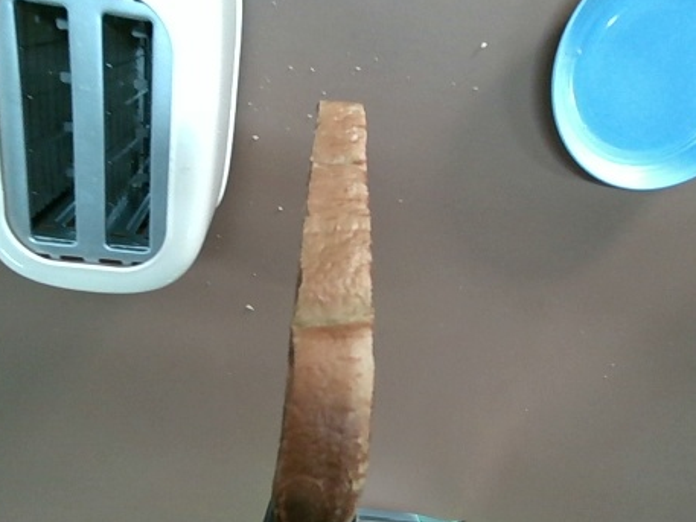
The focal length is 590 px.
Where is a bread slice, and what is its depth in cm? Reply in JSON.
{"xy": [323, 451], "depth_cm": 11.7}
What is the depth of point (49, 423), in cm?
58.7
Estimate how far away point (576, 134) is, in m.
0.501
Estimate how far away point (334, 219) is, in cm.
15.0
